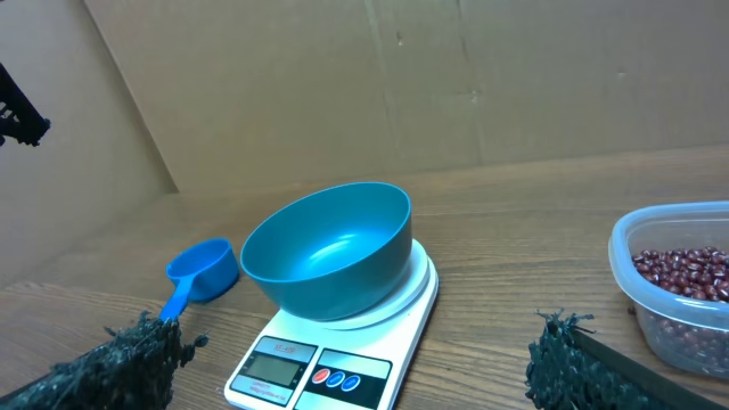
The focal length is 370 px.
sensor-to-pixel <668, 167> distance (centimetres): 46.3
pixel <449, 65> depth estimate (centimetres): 57.2
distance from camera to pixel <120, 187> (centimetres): 93.8
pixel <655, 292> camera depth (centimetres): 21.6
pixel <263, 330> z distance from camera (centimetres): 36.8
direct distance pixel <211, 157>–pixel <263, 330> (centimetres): 62.8
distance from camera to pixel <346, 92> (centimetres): 66.4
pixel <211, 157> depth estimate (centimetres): 88.7
